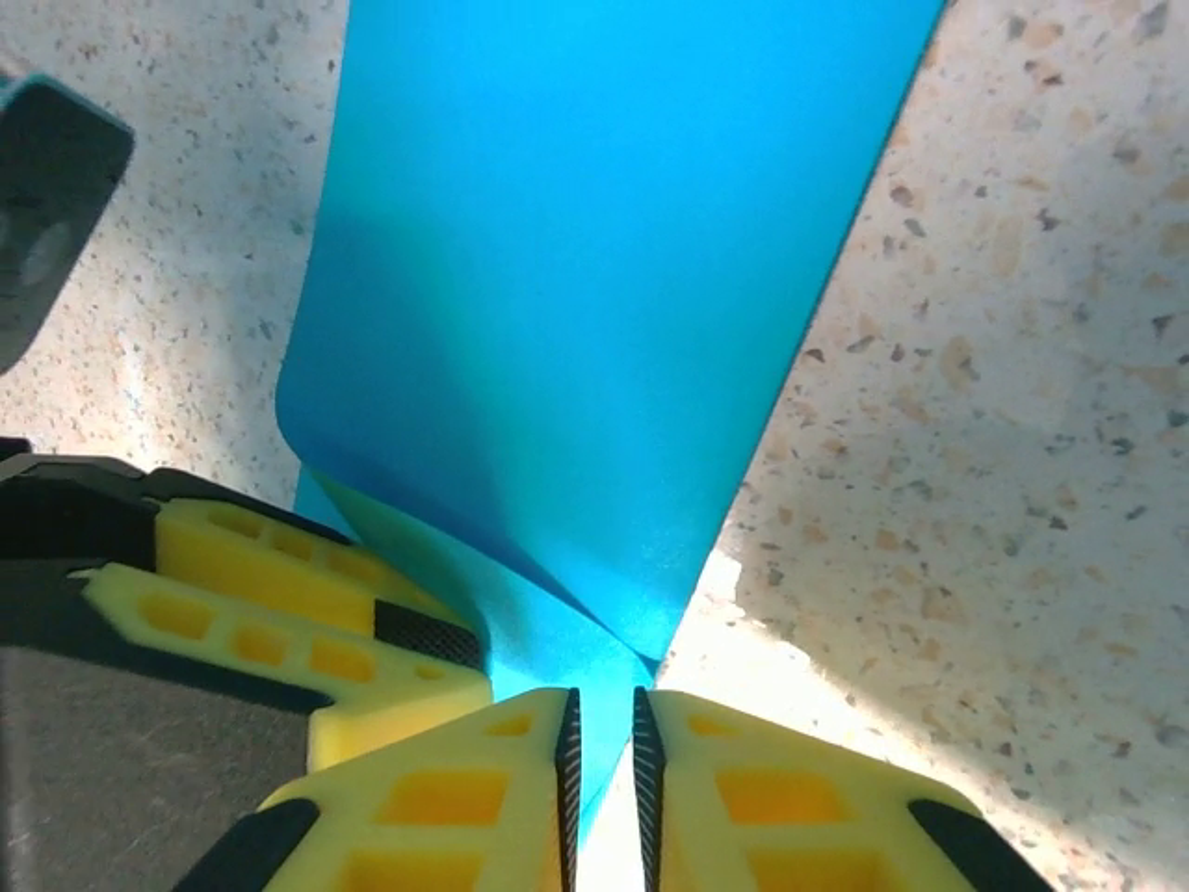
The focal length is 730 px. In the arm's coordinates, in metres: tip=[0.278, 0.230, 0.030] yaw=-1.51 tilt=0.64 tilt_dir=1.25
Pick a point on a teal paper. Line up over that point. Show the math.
Teal paper: at (591, 199)
Going straight down, the gripper lands at: (694, 648)
Gap right in the image ≈ -0.016 m
Gap up in the image ≈ 0.067 m
Image right, in the arm's axes = (cos(yaw), sin(yaw)) = (cos(-1.51), sin(-1.51)) = (0.061, -0.998)
Image up, in the arm's axes = (-sin(yaw), cos(yaw)) = (0.998, 0.061)
Move = gap right × image right + gap up × image up = -0.016 × (0.061, -0.998) + 0.067 × (0.998, 0.061) = (0.066, 0.020) m
Target = tip + move = (0.278, 0.230) + (0.066, 0.020) = (0.344, 0.250) m
Length of the move = √(0.066² + 0.020²) = 0.069 m
Lined up to begin with (within 0.02 m)? 0.069 ≥ 0.02, so no
